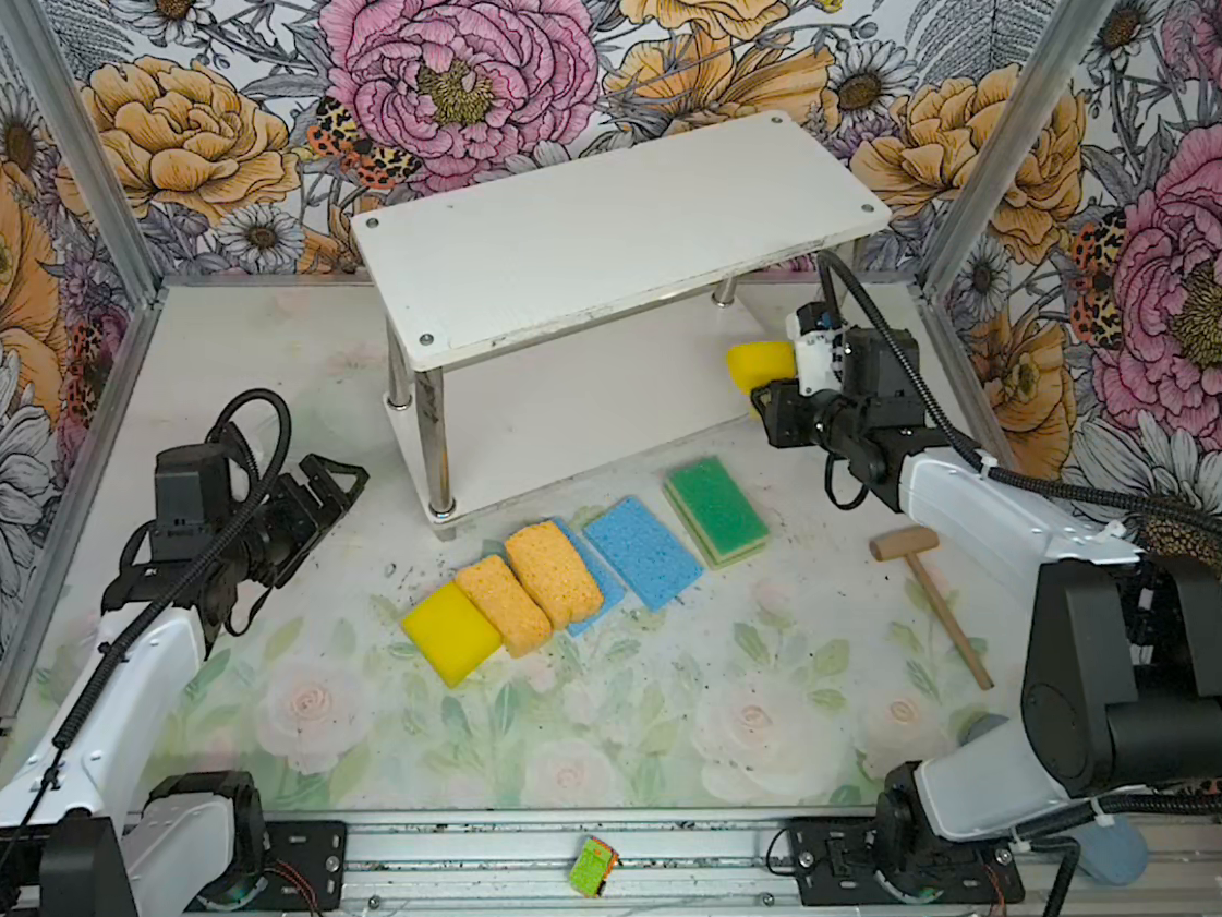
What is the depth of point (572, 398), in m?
1.084
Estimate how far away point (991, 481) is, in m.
0.594
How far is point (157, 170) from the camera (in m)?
1.140
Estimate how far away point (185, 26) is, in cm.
98.6
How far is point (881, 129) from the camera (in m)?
1.099
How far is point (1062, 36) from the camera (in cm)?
97.2
